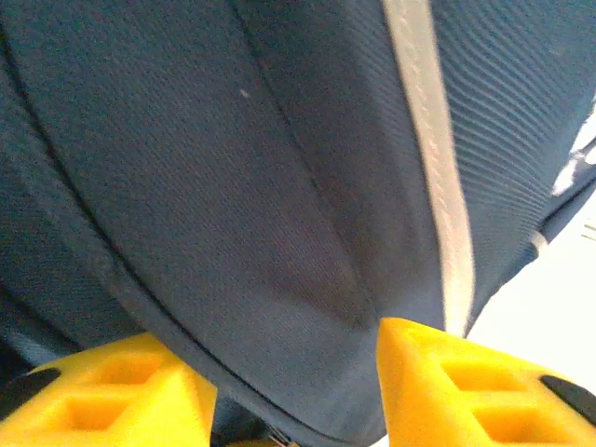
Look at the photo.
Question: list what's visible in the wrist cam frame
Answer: dark fabric item with a tan strip, yellow gripper fingers

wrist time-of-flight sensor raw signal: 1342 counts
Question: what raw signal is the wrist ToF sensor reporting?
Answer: It's reporting 1342 counts.

Question: Does the point at (317, 154) lie farther from the camera than the point at (562, 308)? Answer yes or no.
Answer: No

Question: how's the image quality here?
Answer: It's a bit soft and grainy, with the bright area at lower right blown out to white.

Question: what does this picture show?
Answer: A close-up of a dark fabric item, possibly a bag, with seams and a light tan strip, seen between two yellow gripper fingers.

